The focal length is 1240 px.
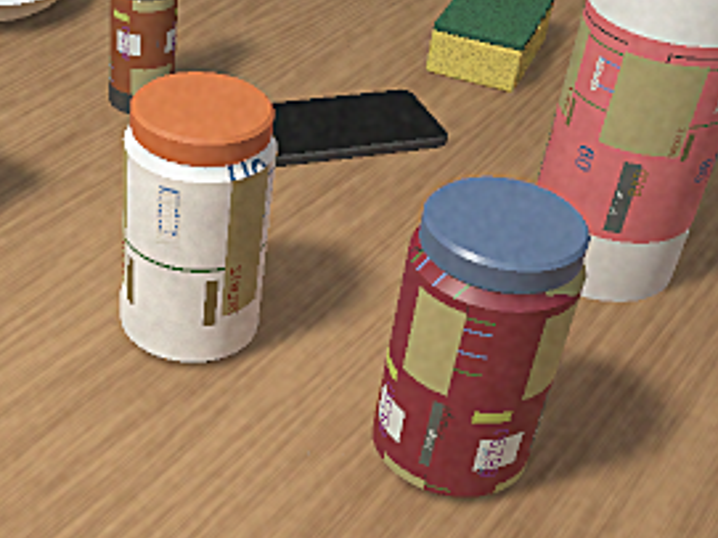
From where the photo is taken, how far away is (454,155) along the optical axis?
0.839m

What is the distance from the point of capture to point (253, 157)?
577 millimetres

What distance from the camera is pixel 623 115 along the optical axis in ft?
2.179

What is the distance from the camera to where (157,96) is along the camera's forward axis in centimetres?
58.1

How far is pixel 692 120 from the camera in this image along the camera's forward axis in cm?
66.3

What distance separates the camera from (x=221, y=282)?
0.600 meters

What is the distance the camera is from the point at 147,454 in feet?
1.886

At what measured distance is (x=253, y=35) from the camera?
0.948 m
